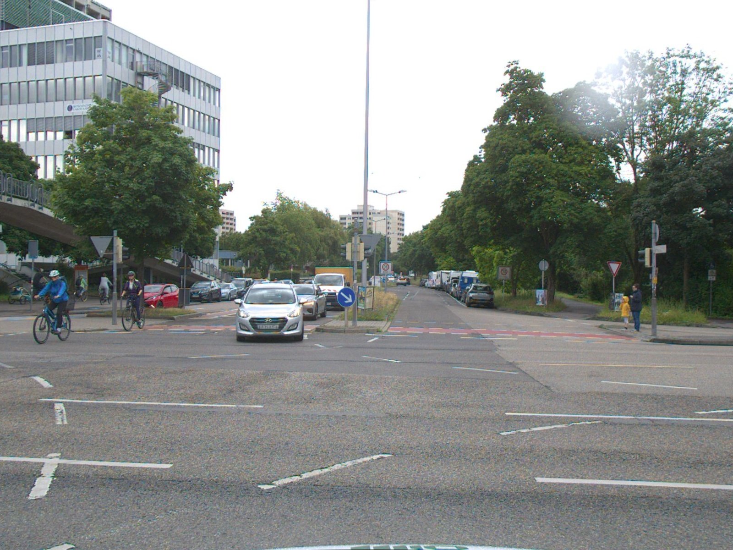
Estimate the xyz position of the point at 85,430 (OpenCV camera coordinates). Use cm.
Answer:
(-264, 139, 698)

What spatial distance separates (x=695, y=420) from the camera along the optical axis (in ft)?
25.9

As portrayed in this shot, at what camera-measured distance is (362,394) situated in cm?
951

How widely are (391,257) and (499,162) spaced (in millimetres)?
14127

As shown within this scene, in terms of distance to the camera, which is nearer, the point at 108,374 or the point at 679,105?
the point at 108,374

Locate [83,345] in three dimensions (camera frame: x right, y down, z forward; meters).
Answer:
(-6.72, 1.59, 17.59)

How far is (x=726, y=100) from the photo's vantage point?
1764 inches

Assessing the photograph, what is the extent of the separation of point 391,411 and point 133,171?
23578 millimetres

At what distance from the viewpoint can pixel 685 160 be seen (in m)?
39.3

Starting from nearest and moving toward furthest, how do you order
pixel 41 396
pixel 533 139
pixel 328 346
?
pixel 41 396
pixel 328 346
pixel 533 139

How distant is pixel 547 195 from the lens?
4189 centimetres

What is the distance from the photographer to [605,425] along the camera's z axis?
7.51 m

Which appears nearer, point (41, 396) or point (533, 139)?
point (41, 396)

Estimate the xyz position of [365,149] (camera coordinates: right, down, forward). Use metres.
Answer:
(-0.05, -5.01, 31.00)

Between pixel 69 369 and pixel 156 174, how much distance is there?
18.3m

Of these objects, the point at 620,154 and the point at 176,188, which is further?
the point at 620,154

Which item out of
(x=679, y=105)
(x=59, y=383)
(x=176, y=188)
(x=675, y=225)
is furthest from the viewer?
(x=679, y=105)

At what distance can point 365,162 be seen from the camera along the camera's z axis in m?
31.0

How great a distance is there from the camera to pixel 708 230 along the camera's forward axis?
120 ft

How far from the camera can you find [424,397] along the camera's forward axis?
368 inches

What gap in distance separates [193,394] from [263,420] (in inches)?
78.5

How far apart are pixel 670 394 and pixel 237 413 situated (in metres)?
5.68

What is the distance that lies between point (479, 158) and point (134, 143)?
79.4 feet
